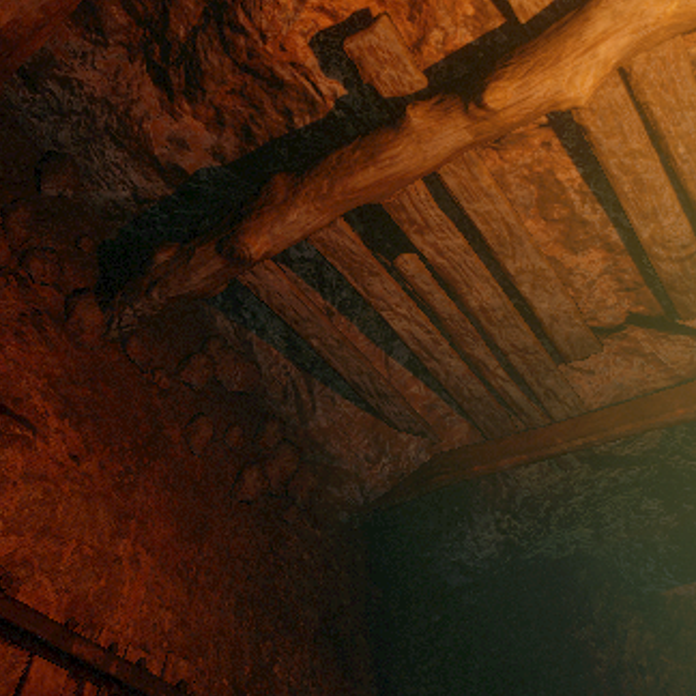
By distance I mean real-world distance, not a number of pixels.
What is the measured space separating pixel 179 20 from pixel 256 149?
0.83 metres

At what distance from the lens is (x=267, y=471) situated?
4.97 m

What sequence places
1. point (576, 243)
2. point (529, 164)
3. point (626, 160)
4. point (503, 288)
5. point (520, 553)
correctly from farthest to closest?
point (520, 553)
point (503, 288)
point (576, 243)
point (529, 164)
point (626, 160)

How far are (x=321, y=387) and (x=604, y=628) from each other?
452cm

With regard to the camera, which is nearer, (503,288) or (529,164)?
(529,164)

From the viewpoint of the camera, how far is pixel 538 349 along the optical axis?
15.4 ft

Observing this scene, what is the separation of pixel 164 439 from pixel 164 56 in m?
2.29

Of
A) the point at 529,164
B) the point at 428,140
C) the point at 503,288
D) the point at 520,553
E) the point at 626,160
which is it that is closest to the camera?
the point at 428,140

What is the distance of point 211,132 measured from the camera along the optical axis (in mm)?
3918

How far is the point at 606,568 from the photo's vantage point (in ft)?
27.5

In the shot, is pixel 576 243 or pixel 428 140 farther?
pixel 576 243

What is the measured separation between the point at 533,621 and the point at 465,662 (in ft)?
3.82

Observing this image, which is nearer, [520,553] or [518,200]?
[518,200]

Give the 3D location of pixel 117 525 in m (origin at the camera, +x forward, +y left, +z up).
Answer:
(3.56, 1.23, -0.92)

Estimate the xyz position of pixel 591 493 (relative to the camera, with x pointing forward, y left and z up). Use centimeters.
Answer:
(646, -204, -121)

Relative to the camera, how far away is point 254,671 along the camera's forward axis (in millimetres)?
4255

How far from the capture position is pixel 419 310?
14.7 ft

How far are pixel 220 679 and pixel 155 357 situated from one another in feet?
6.40

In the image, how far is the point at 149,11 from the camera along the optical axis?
11.5 ft

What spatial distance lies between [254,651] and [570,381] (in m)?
2.78

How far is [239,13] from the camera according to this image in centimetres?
328

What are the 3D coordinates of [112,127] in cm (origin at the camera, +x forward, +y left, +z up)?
(403, 148, 138)

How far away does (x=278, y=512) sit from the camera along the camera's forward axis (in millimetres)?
5050
